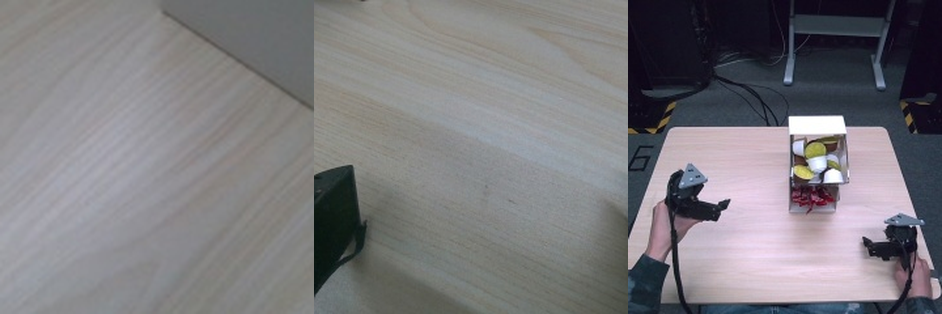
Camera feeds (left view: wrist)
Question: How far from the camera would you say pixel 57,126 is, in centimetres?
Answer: 30.8 centimetres.

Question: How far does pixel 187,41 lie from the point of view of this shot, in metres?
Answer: 0.346 metres.

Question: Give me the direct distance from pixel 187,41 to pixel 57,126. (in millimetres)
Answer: 106 millimetres.

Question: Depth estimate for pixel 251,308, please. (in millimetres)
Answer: 252 millimetres.

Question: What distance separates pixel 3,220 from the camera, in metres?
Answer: 0.274 metres.

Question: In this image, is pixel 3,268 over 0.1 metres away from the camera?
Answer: Yes.

